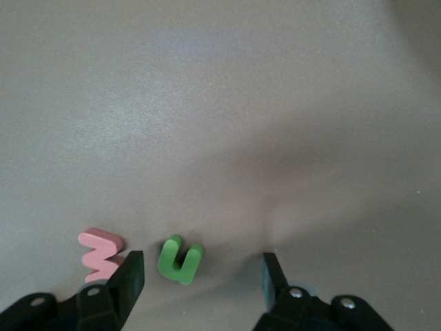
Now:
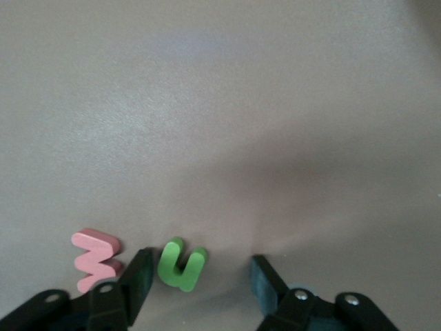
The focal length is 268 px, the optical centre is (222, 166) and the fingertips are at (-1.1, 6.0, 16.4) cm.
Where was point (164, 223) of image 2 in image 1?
[163, 222]
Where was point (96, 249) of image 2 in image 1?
[101, 247]
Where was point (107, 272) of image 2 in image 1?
[112, 268]
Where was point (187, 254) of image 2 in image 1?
[184, 251]
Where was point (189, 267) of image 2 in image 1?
[187, 263]
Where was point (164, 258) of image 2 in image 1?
[163, 254]
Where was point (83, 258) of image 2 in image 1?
[89, 255]
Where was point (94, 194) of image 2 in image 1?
[97, 196]
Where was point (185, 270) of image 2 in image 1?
[183, 265]
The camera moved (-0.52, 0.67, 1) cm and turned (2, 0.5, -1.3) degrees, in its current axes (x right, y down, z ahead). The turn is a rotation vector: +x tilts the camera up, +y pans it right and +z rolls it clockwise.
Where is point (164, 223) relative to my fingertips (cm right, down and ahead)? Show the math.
Same point in image 1: (163, 222)
Lens distortion: small
Corrected for the turn = (163, 222) rotated by (-2, -0.5, 1.3) degrees = (159, 231)
Disparity in y = 231 - 223 = 8 px, too small to triangulate
Estimated depth: about 15.2 cm
Right of the camera = (x - centre x) * depth / focal length = (164 - 222) * 15.2 / 268 = -3.3 cm
Down from the camera = (y - centre y) * depth / focal length = (223 - 166) * 15.2 / 268 = 3.2 cm
From the fingertips = (right, down, depth) - fingertips = (-3.3, 3.2, 15.2) - (-1.1, 6.0, 16.4) = (-2.2, -2.8, -1.2) cm
If I closed now, would that point be between the fingertips? no
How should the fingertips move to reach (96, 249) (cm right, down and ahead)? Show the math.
Same point in image 1: (101, 247)
Lens distortion: small
Corrected for the turn = (101, 247) rotated by (-2, -0.5, 1.3) degrees = (95, 255)
Disparity in y = 255 - 249 = 6 px, too small to triangulate
Estimated depth: about 14.9 cm
Right of the camera = (x - centre x) * depth / focal length = (96 - 222) * 14.9 / 268 = -7.0 cm
Down from the camera = (y - centre y) * depth / focal length = (249 - 166) * 14.9 / 268 = 4.6 cm
From the fingertips = (right, down, depth) - fingertips = (-7.0, 4.6, 14.9) - (-1.1, 6.0, 16.4) = (-5.9, -1.4, -1.5) cm
If I closed now, would that point be between the fingertips? no
